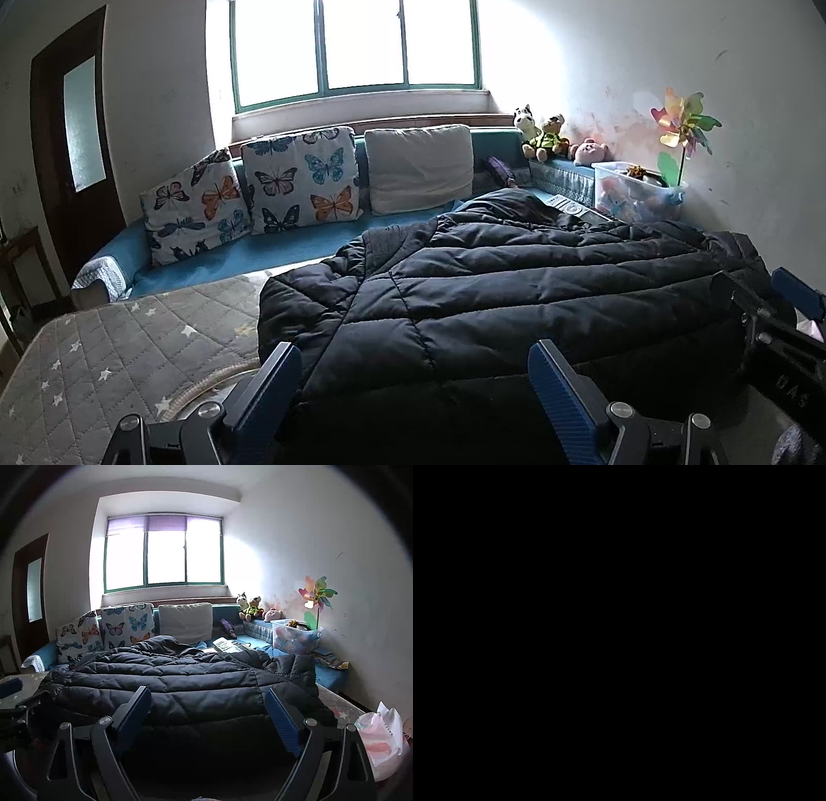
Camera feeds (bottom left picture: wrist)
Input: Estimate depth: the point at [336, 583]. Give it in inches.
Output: Approximately 39.5in
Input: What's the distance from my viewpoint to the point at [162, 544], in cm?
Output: Approximately 279.6cm
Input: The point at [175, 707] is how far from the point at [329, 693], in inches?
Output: Approximately 13.2in
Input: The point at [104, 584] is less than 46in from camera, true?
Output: No
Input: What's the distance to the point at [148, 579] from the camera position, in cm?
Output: Approximately 298.7cm
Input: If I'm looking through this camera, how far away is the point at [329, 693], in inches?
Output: Approximately 10.6in
